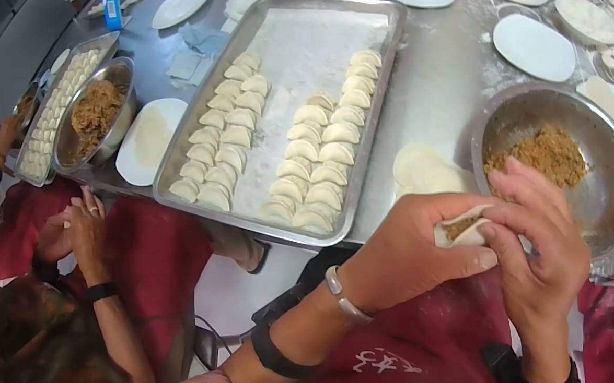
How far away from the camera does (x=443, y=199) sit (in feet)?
0.723

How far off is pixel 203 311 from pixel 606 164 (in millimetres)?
1251

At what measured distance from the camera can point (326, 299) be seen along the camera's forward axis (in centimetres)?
23.1

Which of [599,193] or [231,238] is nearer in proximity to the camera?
[599,193]

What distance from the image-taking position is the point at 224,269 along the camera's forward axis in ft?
3.755

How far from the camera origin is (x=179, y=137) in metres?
0.540

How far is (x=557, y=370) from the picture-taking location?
0.177 metres

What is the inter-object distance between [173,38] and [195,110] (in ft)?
1.118

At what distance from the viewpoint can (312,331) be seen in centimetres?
23.9

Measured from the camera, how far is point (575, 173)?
369 mm

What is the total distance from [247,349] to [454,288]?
350 millimetres

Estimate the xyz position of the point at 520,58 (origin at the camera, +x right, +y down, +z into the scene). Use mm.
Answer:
(383, -260, 465)

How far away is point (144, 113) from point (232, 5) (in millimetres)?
335

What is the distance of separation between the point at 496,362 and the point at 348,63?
1.675 feet

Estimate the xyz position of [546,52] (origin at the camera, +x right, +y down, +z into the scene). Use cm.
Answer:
(44.9, -28.8, 45.7)

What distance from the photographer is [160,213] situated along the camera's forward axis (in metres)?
0.630

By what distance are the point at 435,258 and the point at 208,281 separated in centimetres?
107.4

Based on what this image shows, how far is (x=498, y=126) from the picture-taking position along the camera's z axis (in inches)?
15.96

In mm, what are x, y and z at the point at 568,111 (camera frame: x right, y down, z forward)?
(410, -138, 378)
